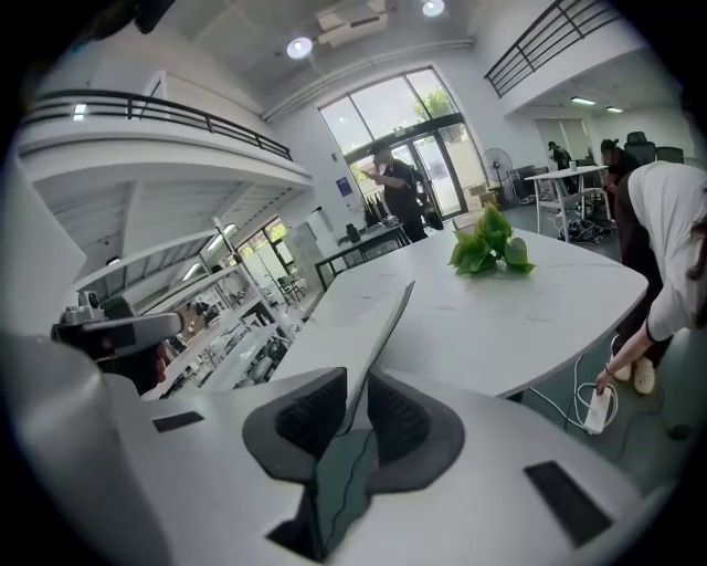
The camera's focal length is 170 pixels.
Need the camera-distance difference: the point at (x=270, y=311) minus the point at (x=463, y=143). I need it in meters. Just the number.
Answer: -1.51
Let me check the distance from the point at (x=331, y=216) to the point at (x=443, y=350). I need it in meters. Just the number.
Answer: 4.86
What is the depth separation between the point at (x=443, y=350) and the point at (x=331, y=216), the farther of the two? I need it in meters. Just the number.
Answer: 4.32
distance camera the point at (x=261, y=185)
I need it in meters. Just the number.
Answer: 3.05
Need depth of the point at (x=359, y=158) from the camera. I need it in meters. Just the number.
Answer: 3.98
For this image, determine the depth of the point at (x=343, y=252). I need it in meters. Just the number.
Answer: 1.81
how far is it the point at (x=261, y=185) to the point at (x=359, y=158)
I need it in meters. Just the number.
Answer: 2.69
